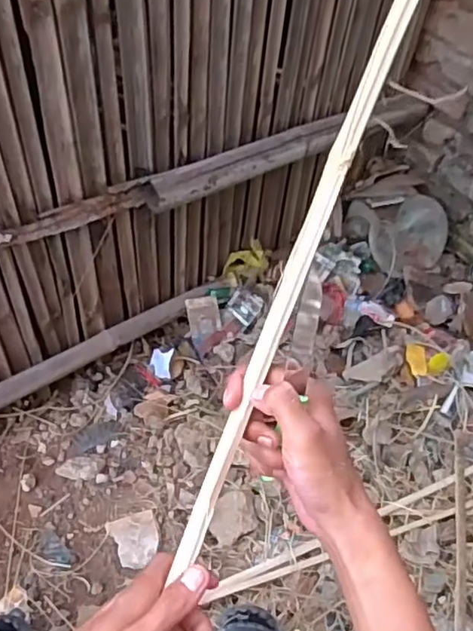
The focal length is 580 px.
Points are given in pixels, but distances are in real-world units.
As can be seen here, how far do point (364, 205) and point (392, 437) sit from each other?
2.138 feet

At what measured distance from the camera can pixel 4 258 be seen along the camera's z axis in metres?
1.067

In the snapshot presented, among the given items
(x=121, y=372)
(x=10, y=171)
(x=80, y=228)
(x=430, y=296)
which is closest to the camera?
(x=10, y=171)

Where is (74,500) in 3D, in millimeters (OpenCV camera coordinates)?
(-326, 374, 1101)

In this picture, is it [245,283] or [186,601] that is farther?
[245,283]

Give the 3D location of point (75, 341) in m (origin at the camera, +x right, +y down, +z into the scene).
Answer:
(-0.348, 0.069, 1.263)

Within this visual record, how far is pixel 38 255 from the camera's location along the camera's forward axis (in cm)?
110.7

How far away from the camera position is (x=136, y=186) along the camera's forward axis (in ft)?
3.811

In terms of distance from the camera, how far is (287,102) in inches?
53.09

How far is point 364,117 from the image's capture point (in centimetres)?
47.6

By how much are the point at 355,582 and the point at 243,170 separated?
99.7 centimetres

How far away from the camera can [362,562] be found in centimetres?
37.9

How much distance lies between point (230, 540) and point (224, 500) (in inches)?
3.24

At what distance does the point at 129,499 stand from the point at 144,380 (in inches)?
12.32

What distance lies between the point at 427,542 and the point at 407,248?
847 mm

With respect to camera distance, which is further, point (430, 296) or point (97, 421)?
point (430, 296)

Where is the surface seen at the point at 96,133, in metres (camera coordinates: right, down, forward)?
(-0.238, -0.286, 1.080)

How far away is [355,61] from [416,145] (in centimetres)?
39.7

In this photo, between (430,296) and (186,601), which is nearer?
(186,601)

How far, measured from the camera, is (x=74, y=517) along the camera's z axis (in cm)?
107.3

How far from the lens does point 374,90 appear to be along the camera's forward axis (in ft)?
1.581

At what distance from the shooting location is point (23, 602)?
94.0 centimetres

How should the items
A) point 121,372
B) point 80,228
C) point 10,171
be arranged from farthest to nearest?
point 121,372 → point 80,228 → point 10,171
